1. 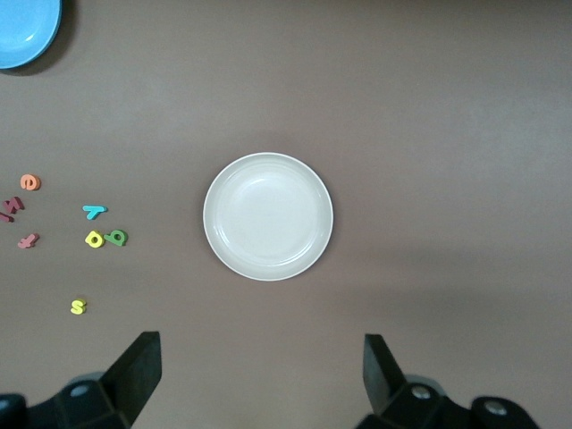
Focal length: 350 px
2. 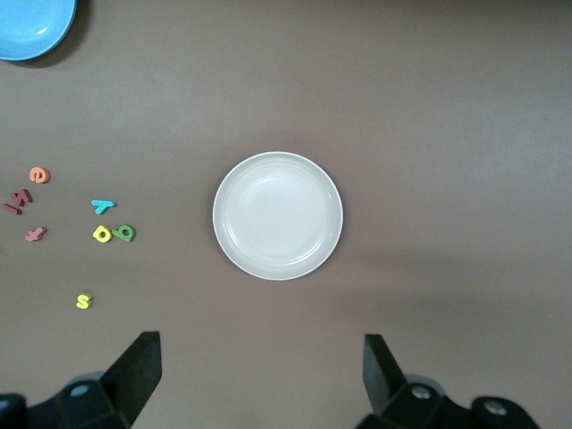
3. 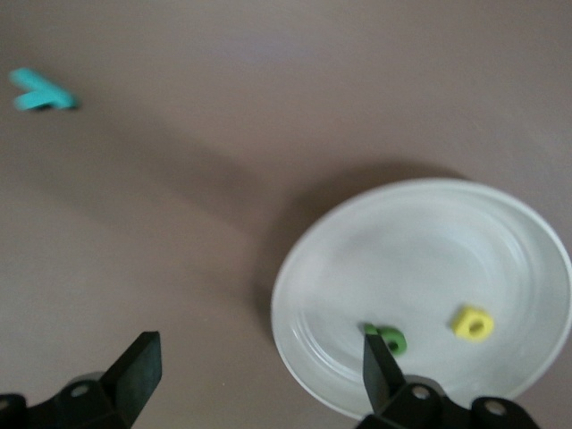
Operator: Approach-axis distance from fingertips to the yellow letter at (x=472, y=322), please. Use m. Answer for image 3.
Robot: about 0.083 m
